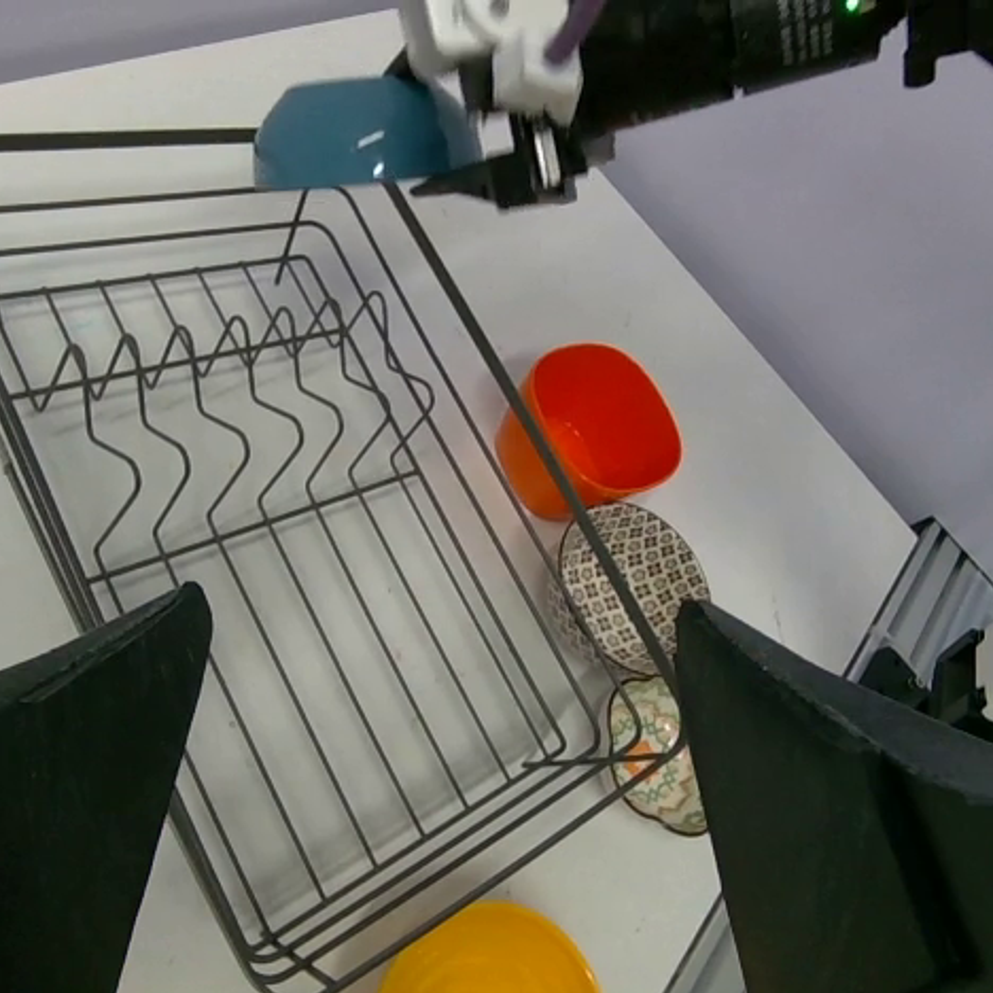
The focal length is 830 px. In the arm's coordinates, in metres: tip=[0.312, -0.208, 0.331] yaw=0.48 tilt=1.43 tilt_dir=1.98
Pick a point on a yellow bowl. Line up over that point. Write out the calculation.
Yellow bowl: at (497, 964)
Spot straight below the gripper: (173, 846)
Error right in the image ≈ 0.161 m
Error up in the image ≈ -0.046 m
Image right, in the arm's axes = (cos(yaw), sin(yaw)) = (cos(0.48), sin(0.48)) = (0.887, 0.462)
Image up, in the arm's axes = (-sin(yaw), cos(yaw)) = (-0.462, 0.887)
Move = error right × image right + error up × image up = 0.161 × (0.887, 0.462) + (-0.046) × (-0.462, 0.887) = (0.164, 0.034) m
Goal = tip + move = (0.312, -0.208) + (0.164, 0.034) = (0.476, -0.174) m
Length of the move = √(0.164² + 0.034²) = 0.167 m
Lined up already (within 0.02 m)? 0.167 ≥ 0.02, so no
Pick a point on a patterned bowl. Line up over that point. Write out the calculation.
Patterned bowl: at (667, 578)
Spot straight below the gripper: (173, 846)
Error right in the image ≈ 0.276 m
Error up in the image ≈ 0.182 m
Image right, in the arm's axes = (cos(yaw), sin(yaw)) = (cos(0.48), sin(0.48)) = (0.887, 0.462)
Image up, in the arm's axes = (-sin(yaw), cos(yaw)) = (-0.462, 0.887)
Move = error right × image right + error up × image up = 0.276 × (0.887, 0.462) + 0.182 × (-0.462, 0.887) = (0.161, 0.289) m
Goal = tip + move = (0.312, -0.208) + (0.161, 0.289) = (0.473, 0.081) m
Length of the move = √(0.161² + 0.289²) = 0.331 m
Lined up already (within 0.02 m)? 0.331 ≥ 0.02, so no
